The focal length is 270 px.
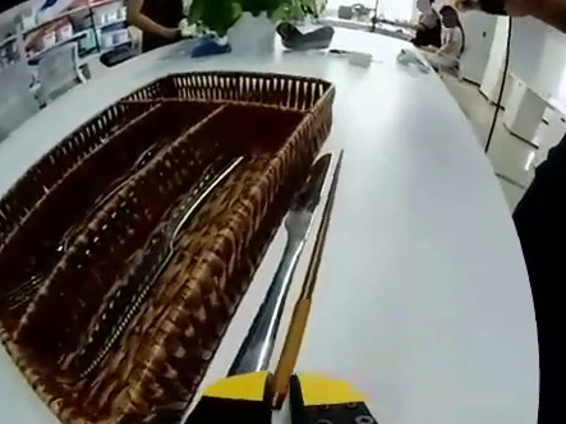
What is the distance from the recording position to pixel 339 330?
131 millimetres

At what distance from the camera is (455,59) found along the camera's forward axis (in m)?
1.96

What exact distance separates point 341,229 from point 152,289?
0.431 feet

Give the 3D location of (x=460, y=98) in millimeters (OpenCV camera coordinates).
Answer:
(2173, -1473, 2597)

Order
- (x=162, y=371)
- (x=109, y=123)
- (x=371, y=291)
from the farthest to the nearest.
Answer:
1. (x=109, y=123)
2. (x=371, y=291)
3. (x=162, y=371)

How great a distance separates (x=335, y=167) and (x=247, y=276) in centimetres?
13.7

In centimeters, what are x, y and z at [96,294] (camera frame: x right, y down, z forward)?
(-11.7, 4.8, 13.3)

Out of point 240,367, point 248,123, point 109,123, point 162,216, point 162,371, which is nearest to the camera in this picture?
point 162,371

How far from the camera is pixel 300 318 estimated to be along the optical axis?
0.448 ft

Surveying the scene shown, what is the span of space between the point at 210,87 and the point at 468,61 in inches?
186.93

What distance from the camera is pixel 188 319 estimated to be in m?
0.10

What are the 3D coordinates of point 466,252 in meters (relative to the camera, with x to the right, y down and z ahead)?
(0.142, 0.027, 0.170)

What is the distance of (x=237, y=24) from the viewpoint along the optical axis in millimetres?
600

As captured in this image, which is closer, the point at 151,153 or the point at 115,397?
the point at 115,397

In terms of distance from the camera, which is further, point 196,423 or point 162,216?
point 162,216

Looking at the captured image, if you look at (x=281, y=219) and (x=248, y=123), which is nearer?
(x=281, y=219)

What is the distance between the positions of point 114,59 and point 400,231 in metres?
2.08

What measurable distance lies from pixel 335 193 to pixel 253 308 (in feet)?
0.38

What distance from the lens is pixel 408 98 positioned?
0.41 meters

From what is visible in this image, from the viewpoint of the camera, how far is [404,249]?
0.565 ft

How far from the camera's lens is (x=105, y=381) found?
10.0 cm

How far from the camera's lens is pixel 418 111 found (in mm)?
370

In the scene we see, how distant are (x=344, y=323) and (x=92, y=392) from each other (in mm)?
149
